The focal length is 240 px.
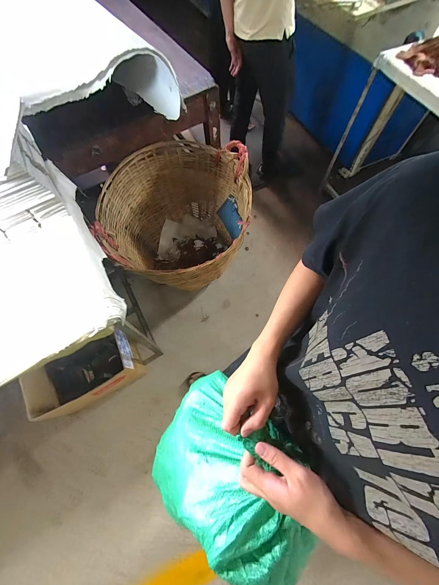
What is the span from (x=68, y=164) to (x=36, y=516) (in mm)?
1713

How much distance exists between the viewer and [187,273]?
1.027m

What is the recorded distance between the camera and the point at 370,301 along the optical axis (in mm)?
246

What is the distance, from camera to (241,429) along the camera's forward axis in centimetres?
34.7

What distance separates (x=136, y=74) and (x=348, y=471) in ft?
4.731

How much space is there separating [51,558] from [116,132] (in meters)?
1.997

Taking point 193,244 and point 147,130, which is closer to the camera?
point 147,130

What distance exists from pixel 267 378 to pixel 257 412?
50 mm

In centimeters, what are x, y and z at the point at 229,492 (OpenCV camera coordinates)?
(1.6, 34.1, 40.6)

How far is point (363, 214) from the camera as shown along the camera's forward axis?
0.270 meters

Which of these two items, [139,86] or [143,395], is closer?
[139,86]

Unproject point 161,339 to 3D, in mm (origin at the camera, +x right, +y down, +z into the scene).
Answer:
(-358, 296, 1482)

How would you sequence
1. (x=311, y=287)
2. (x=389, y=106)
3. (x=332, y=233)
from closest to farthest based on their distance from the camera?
(x=332, y=233)
(x=311, y=287)
(x=389, y=106)

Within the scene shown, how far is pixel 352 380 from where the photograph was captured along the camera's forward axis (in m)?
0.260

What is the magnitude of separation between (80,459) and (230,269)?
136.4 cm

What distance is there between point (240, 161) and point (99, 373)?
1290mm

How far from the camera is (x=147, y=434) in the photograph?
4.135 ft

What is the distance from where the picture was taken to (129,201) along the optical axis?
4.474 ft

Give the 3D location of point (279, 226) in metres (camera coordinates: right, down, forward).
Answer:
(0.447, -0.497, 1.783)

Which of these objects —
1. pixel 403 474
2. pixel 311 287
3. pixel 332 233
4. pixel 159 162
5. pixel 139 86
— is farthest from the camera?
pixel 159 162

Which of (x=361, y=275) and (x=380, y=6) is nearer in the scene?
(x=361, y=275)

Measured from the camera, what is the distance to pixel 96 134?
3.505 ft

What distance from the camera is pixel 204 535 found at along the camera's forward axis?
0.388 meters
